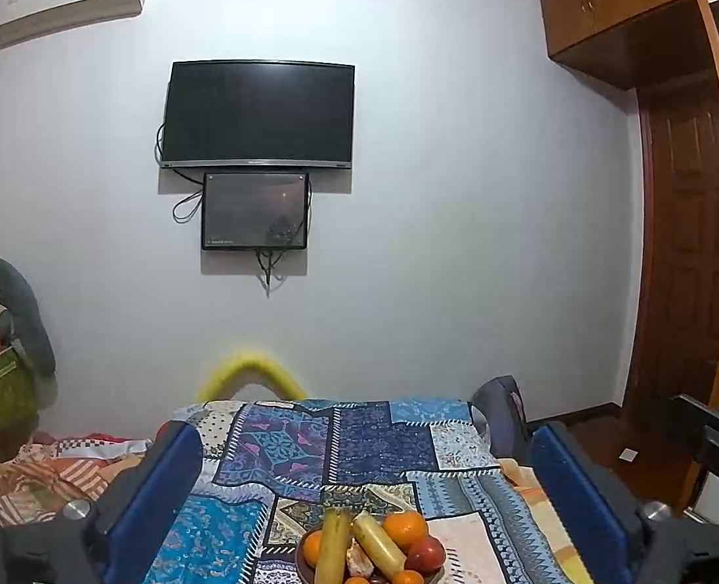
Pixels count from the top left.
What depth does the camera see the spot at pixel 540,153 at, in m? ~1.74 meters.
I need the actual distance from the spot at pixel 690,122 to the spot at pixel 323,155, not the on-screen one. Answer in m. ~1.92 meters.
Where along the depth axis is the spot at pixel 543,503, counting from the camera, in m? ~0.56 meters.
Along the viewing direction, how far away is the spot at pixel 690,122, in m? ~1.45 meters.
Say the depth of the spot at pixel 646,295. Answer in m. ~1.89 meters.
